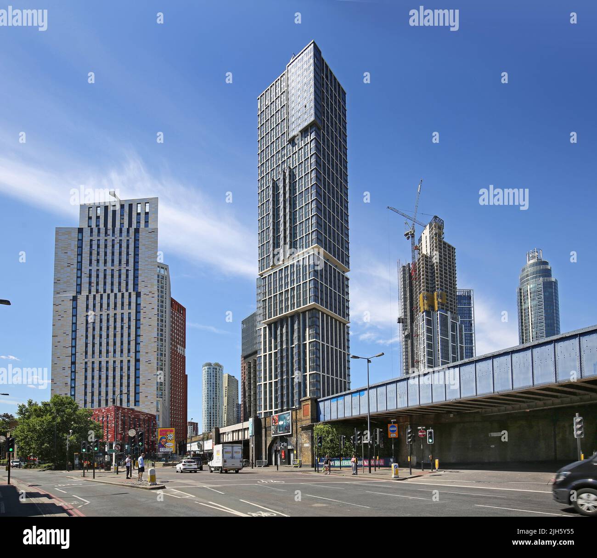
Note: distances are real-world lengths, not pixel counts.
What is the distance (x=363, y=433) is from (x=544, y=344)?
1003 inches

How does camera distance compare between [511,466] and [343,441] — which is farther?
[343,441]

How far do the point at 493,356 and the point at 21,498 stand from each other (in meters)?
34.1

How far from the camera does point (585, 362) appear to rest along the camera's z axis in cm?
3634

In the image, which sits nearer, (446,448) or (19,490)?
(19,490)

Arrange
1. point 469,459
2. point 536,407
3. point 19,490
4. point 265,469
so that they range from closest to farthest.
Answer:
point 19,490 → point 536,407 → point 469,459 → point 265,469

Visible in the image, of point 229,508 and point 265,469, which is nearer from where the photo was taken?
point 229,508

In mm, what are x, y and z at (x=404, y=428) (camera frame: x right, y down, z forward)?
(13249, 18600, 70375)

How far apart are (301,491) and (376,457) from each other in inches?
1622

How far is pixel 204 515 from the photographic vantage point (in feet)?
58.6

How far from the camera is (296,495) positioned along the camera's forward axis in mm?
24641

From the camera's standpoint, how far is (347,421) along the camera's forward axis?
72.4 meters

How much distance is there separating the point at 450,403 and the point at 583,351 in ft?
56.1

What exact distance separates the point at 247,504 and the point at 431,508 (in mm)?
6920

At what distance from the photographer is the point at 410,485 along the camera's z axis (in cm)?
3528

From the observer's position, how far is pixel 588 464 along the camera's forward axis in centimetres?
1567

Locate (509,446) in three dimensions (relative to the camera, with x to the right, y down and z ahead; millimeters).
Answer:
(21347, 16994, 57250)

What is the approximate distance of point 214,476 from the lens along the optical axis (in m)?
49.5

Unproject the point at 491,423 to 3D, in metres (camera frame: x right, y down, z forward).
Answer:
(20.31, 15.20, 59.53)

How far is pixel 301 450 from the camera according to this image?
78.1 metres

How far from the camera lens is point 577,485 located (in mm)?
15703
